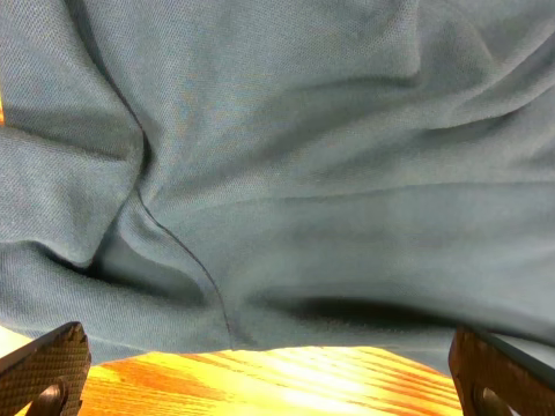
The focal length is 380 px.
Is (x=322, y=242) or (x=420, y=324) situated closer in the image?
(x=322, y=242)

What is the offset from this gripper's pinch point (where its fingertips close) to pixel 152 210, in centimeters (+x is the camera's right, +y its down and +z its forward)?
(-6.6, -3.2, 10.8)

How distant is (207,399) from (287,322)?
0.08 m

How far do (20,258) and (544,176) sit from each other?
1.074ft

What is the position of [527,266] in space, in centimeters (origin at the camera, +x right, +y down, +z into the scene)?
(19.4, 4.5, 29.1)

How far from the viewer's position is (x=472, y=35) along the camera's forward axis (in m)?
0.21

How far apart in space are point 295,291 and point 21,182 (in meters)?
0.17

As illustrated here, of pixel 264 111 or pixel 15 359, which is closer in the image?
pixel 15 359

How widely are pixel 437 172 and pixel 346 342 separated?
13.8cm

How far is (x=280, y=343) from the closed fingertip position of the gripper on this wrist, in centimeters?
17.8

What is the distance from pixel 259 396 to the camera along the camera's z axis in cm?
28.1

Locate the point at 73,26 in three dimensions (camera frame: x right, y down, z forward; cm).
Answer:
(-8.9, -7.9, 16.1)

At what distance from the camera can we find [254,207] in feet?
0.71

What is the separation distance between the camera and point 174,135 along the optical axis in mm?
190

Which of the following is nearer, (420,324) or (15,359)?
(15,359)

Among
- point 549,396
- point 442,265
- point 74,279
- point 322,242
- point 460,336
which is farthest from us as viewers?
point 442,265

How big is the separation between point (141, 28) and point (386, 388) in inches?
12.32

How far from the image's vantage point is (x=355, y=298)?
0.26 meters

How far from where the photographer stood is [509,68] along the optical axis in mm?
220

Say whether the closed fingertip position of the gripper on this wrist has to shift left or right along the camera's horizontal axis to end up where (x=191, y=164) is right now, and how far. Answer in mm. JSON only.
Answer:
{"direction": "left", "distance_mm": 43}

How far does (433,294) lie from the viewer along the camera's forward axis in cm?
27.8

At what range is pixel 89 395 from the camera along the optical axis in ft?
0.80

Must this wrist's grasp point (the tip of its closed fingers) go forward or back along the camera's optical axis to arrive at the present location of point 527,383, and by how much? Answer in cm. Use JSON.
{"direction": "back", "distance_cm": 2.7}

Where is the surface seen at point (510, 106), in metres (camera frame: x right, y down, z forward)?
(0.143, -0.062, 0.230)

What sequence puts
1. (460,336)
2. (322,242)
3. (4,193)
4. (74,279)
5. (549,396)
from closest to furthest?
(549,396)
(460,336)
(4,193)
(74,279)
(322,242)

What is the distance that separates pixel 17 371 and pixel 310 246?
0.593ft

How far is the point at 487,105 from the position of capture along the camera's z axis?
22.6 centimetres
